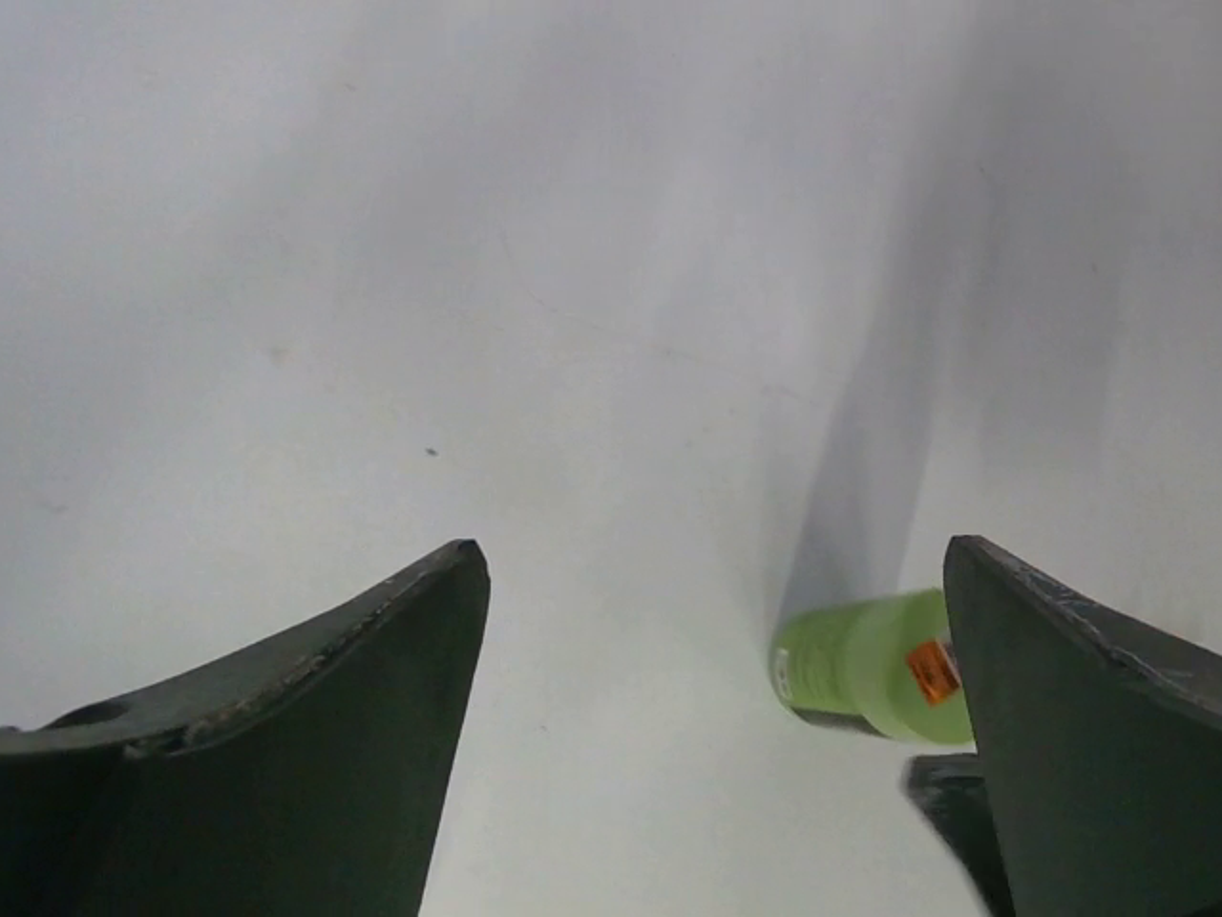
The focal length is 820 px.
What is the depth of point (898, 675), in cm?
25.8
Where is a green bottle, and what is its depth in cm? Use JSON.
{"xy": [862, 658], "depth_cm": 27.3}
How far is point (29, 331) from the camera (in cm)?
30.5
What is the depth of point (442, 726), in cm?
12.5
